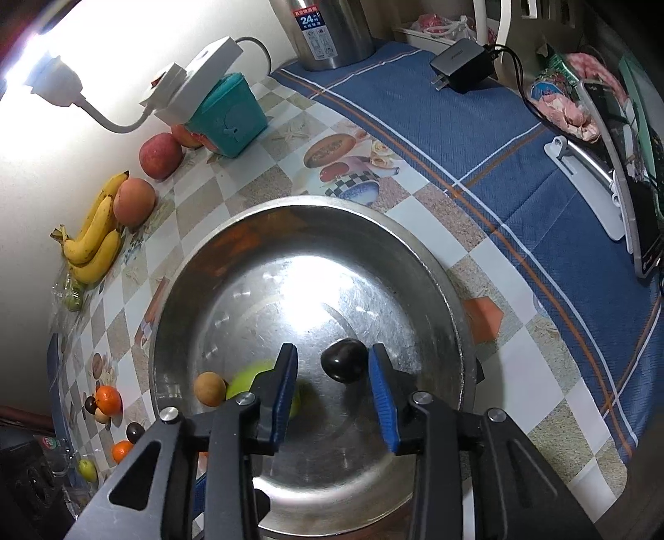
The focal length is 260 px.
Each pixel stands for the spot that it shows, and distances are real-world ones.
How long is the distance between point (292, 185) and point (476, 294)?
0.572 ft

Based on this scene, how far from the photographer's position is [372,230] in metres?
0.147

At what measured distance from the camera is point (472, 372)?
0.104 m

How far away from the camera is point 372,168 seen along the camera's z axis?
19.5 centimetres

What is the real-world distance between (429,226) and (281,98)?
286mm

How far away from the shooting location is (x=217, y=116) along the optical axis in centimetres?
20.6

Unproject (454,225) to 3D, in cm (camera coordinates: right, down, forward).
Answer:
(8.6, -4.2, 15.9)

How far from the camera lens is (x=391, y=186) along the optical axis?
0.607 feet

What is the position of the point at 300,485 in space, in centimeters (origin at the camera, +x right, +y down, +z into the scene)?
(-2.1, 14.0, 13.7)

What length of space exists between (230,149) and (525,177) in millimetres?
305

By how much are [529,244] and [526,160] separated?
8.9 centimetres

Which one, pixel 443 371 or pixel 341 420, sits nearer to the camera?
pixel 443 371

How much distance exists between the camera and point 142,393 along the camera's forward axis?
20.7cm

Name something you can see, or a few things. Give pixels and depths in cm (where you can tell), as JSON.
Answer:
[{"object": "blue cloth", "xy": [477, 137], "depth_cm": 17.6}, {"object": "small green fruit", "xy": [88, 469]}, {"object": "dark plum", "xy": [344, 359], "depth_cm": 13.6}]

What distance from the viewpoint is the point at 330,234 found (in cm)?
16.9

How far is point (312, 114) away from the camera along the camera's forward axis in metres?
0.245

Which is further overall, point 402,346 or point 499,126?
point 499,126
